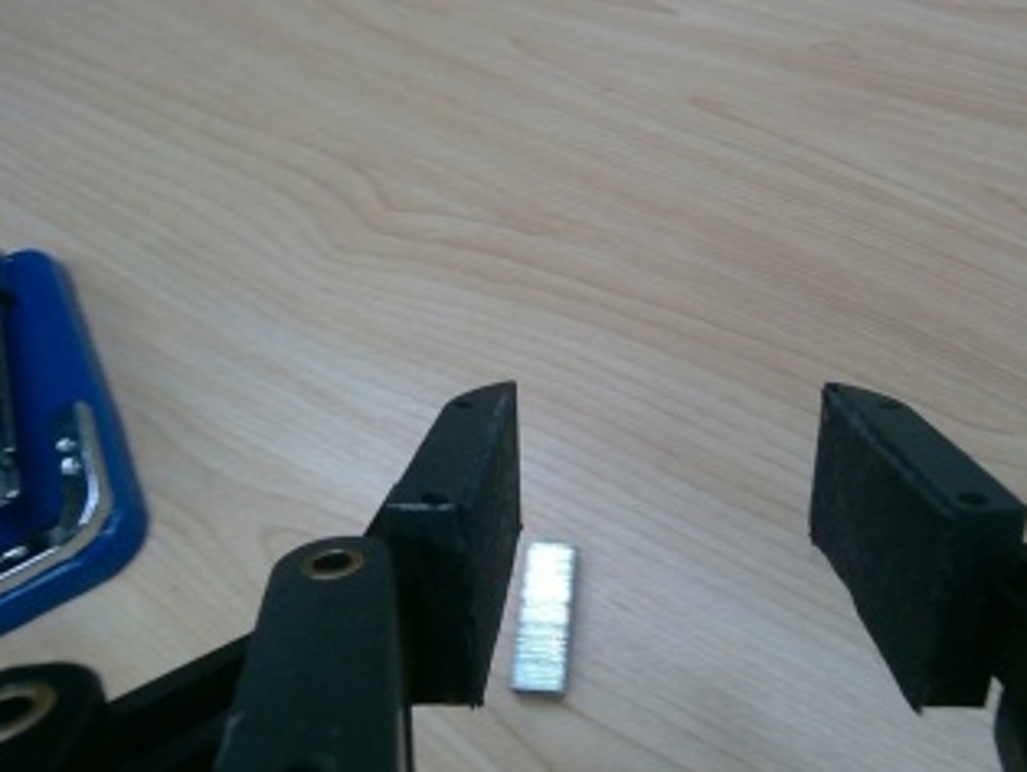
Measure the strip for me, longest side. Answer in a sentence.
At its longest, the strip measures roughly 34 mm.

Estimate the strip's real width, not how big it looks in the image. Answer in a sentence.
The real-world width of the strip is close to 13 mm.

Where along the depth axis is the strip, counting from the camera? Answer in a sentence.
From where the picture was taken, the strip is about 171 mm away.

